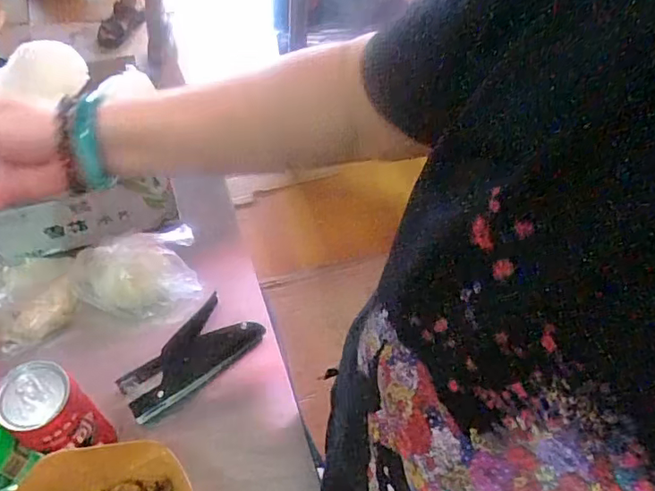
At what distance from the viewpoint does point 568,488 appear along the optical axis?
8.53 inches

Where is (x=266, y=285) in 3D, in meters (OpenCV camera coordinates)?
(-0.170, 0.112, 1.513)

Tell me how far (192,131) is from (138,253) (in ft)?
0.694

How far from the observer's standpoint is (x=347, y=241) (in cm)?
154.3

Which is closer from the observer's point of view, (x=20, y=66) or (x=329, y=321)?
(x=20, y=66)

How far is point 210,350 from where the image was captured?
1.863 feet

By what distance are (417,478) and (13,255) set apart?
53.9 cm

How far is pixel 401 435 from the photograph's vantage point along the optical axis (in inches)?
11.31

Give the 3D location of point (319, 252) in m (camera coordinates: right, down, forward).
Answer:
(-0.022, 0.020, 1.528)

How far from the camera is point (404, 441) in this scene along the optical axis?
284mm

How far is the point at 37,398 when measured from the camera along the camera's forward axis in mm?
410

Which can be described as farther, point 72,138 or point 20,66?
point 20,66

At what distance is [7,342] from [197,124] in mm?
339

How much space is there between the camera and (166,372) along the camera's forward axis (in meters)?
0.546

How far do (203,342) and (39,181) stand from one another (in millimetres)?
246

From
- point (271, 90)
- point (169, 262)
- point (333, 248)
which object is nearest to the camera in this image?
point (271, 90)

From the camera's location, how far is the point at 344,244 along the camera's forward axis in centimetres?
154.3

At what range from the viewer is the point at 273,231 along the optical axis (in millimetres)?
1451

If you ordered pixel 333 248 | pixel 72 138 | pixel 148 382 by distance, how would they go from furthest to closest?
1. pixel 333 248
2. pixel 148 382
3. pixel 72 138

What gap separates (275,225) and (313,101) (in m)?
1.017

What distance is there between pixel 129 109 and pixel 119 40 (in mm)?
1976

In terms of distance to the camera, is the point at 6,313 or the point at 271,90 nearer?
the point at 271,90

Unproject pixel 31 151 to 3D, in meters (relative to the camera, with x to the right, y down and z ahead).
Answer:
(-0.203, -0.065, 0.374)
